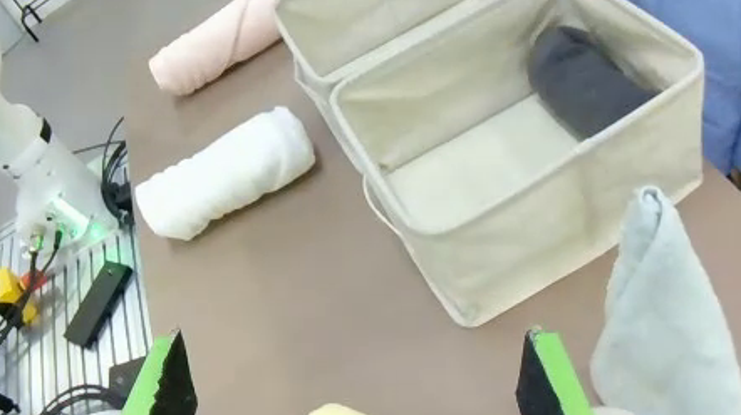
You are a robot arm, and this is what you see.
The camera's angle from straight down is 42°.
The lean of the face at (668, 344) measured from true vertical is 23°.
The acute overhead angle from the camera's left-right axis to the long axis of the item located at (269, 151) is 25°.
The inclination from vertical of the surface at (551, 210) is 2°.
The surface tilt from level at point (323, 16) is 89°.
